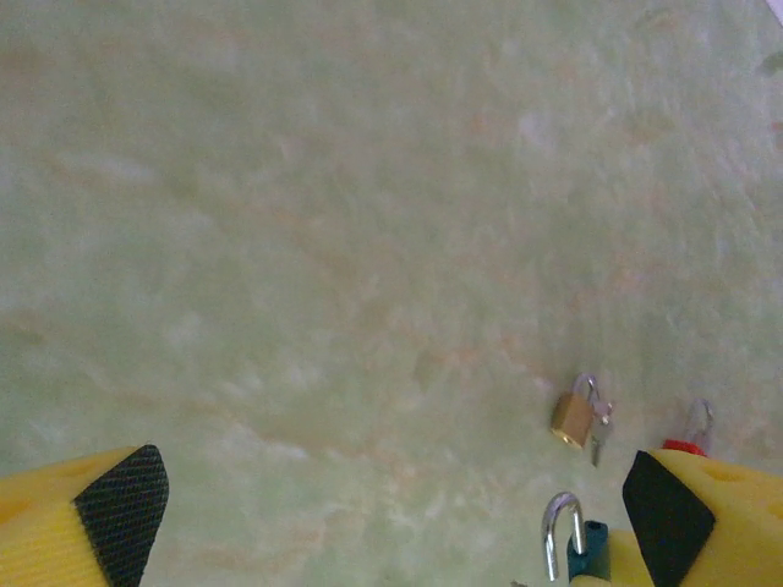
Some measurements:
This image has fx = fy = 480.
Which side of the gripper, left or right, faces toward the brass padlock at (571, 418) in the camera image?
right
If I drag the red padlock at (697, 437) straight away from the brass padlock at (571, 418), which way does it move in the image, right or left?
right
Should the operator aim the camera further right or left to frame the red padlock at (697, 437) in the middle?
right
